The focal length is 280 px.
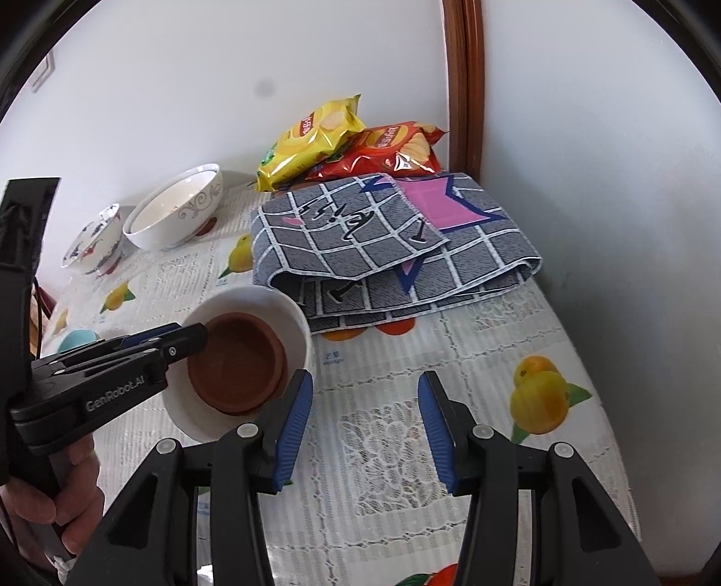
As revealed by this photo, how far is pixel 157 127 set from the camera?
0.358m

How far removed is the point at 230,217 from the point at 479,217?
0.355m

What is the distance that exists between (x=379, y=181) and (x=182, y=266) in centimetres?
28.6

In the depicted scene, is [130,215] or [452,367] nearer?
[452,367]

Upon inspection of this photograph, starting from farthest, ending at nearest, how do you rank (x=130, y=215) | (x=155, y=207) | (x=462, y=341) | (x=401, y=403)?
1. (x=155, y=207)
2. (x=130, y=215)
3. (x=462, y=341)
4. (x=401, y=403)

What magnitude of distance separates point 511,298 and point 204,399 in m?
0.267

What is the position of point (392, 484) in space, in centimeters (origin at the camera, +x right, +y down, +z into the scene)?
(2.1, 12.7, 15.6)

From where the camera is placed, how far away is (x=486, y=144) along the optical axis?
1.449 ft

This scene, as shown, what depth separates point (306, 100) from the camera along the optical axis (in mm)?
409

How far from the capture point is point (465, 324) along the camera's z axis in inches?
8.98

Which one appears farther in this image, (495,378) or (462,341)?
(462,341)

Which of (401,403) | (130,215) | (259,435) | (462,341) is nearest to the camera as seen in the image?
(259,435)

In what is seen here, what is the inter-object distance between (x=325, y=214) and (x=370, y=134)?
18.1 centimetres

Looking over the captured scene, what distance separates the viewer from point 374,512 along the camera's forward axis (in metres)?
0.144

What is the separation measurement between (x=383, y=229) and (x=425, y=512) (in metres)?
0.249

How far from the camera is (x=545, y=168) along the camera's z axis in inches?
12.30

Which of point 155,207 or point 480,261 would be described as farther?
point 155,207

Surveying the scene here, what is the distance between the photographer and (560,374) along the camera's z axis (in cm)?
18.1

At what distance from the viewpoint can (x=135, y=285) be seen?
1.074ft

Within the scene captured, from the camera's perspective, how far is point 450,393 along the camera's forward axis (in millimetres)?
193

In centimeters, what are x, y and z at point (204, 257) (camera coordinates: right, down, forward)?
(-21.1, -5.1, 34.1)

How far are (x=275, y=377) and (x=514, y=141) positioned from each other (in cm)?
46.7

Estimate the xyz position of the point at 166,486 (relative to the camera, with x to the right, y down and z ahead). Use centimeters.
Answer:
(-5.0, 4.8, 4.6)
